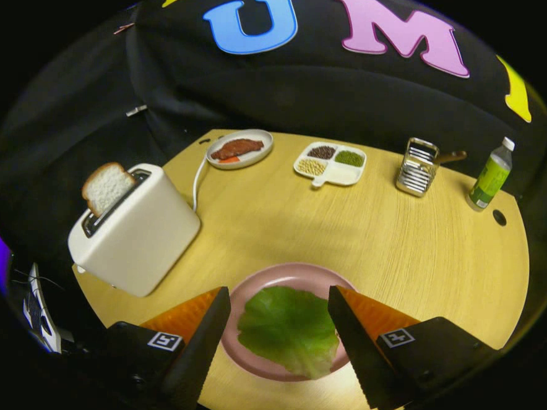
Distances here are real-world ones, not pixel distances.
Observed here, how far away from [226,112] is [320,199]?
1.916ft

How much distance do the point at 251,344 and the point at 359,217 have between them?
300 millimetres

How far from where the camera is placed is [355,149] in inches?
19.05

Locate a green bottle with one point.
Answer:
[491, 175]

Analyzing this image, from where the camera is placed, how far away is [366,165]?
0.451 metres

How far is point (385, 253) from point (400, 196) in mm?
158

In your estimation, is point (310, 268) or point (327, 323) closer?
point (327, 323)

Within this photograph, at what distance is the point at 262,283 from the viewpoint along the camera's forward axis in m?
0.270

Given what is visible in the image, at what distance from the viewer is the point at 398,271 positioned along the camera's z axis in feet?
0.855

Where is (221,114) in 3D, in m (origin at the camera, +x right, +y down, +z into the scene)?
(-0.211, -0.422, 0.731)

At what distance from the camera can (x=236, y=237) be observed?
14.47 inches

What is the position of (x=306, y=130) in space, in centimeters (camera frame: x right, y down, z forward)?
(10.8, -28.7, 62.7)

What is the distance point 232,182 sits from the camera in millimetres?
490

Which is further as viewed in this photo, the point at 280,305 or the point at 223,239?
the point at 223,239

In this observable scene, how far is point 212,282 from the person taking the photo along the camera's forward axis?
1.008ft

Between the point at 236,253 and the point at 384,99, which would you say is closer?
the point at 236,253

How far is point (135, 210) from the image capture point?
23.8 centimetres

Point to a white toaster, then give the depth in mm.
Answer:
(136, 230), 247 mm

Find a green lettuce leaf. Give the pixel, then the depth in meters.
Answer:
(289, 330), 0.207 meters

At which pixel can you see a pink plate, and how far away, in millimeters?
(292,275), 274 millimeters

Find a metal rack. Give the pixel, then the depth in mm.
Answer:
(416,167), 322 mm

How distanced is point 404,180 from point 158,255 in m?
0.496
